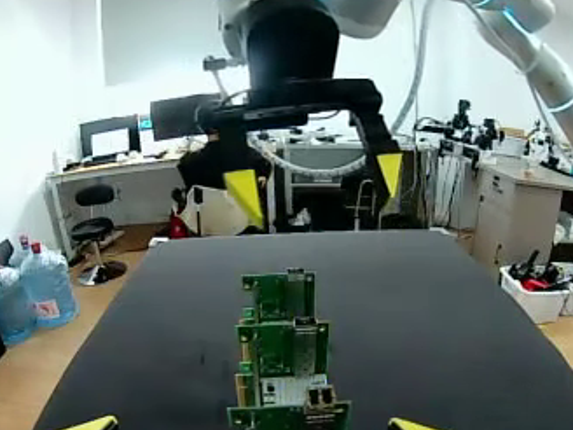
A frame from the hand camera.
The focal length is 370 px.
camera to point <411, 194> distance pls It's 288.0 centimetres away.
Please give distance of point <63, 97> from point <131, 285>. Close to 290.1 centimetres.
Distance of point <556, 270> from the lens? It's roughly 172.4 centimetres from the lens.
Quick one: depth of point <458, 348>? I'd estimate 42.7 centimetres.
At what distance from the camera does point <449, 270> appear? Its depth is about 64.6 centimetres.
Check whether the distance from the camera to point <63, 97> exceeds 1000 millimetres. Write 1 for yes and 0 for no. 1
